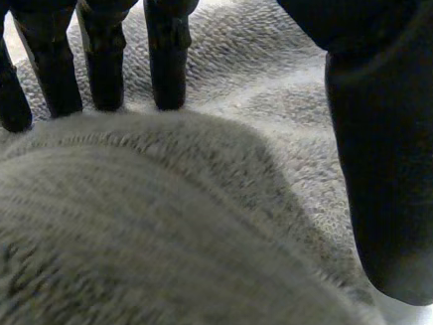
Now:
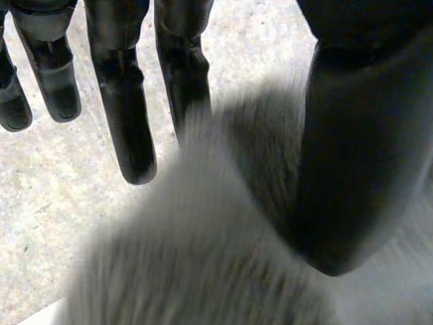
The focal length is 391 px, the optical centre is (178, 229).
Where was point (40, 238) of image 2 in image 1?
out of view
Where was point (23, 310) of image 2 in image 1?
out of view
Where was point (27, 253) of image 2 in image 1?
out of view
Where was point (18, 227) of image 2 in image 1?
out of view
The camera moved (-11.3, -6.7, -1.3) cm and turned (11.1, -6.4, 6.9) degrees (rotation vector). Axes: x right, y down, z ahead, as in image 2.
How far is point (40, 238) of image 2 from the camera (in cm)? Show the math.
In image 1: out of view, so can't triangulate
Depth ≈ 62.3 cm
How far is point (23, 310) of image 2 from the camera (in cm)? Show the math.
In image 1: out of view, so can't triangulate
Depth ≈ 62.5 cm
